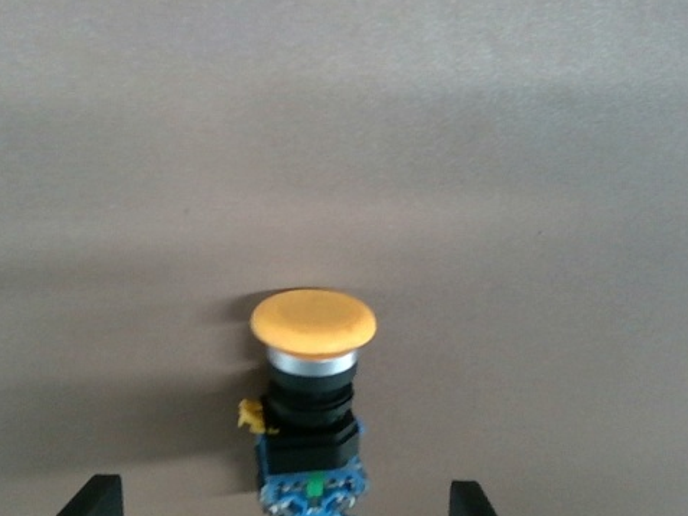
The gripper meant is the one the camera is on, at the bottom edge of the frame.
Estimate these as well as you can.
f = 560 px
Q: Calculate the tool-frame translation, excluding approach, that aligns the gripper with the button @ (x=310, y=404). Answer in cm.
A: right 0.7 cm / up 2.9 cm
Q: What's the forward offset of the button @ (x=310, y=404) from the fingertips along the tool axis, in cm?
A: 1.4 cm
